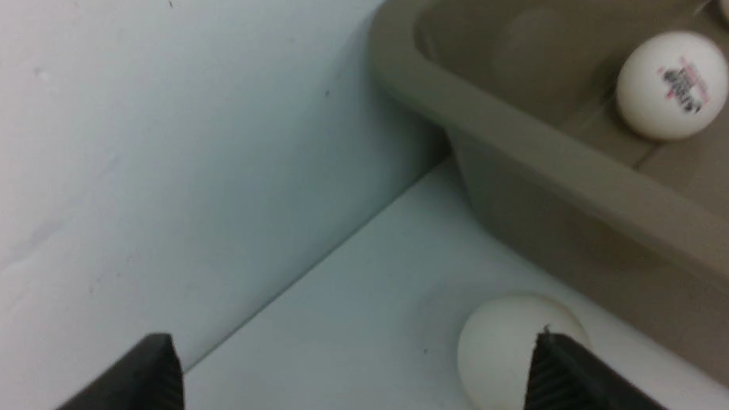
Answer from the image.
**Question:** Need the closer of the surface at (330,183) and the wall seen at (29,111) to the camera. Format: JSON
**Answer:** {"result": "wall seen at (29,111)"}

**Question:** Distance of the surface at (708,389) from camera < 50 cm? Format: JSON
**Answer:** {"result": true}

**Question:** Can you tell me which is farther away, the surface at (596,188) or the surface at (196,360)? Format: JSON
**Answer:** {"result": "surface at (196,360)"}

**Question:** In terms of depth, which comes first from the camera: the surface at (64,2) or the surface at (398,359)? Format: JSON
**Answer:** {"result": "surface at (64,2)"}

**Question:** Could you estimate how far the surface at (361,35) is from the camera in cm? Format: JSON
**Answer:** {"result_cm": 24.7}

